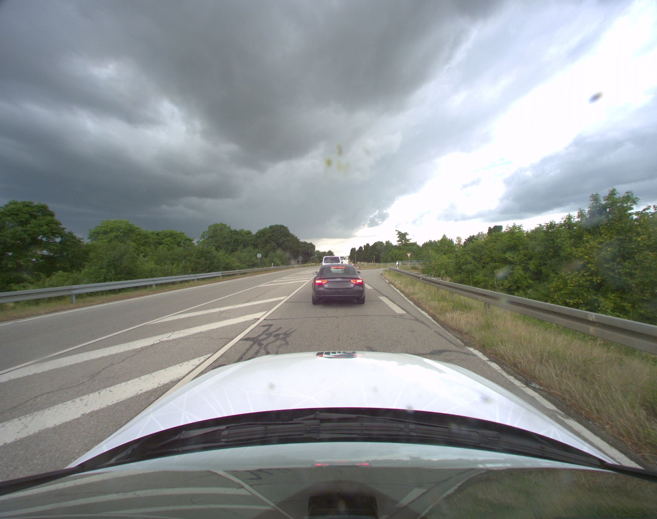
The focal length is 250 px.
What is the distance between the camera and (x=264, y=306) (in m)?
8.33

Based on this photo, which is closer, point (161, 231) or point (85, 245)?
point (85, 245)

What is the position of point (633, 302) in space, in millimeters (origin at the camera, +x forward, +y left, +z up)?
(10808, -13186, -1935)

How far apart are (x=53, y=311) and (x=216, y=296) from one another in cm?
478

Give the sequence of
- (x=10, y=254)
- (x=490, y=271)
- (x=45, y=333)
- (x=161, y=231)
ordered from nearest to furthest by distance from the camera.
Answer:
(x=45, y=333)
(x=490, y=271)
(x=10, y=254)
(x=161, y=231)

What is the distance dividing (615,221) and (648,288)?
157 inches

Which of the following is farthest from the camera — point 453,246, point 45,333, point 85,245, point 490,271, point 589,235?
point 453,246

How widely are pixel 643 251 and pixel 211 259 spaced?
93.5 feet

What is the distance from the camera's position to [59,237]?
2985cm

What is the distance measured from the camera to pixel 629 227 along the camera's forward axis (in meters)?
12.5

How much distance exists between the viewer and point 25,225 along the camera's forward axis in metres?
25.6

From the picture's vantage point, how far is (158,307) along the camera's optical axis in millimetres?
8446

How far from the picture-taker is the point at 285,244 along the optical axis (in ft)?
235

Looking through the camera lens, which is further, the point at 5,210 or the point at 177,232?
the point at 177,232

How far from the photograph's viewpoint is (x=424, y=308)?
7.40 meters

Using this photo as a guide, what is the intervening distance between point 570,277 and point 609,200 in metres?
5.28

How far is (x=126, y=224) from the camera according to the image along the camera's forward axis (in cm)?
3850

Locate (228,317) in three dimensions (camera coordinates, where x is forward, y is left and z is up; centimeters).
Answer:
(667, 283, -158)

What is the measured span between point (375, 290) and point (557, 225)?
14.2 metres

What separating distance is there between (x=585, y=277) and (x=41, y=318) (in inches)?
850

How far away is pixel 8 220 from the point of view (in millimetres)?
24146

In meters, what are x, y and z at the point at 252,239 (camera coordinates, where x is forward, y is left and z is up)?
(70.32, 23.11, 5.33)
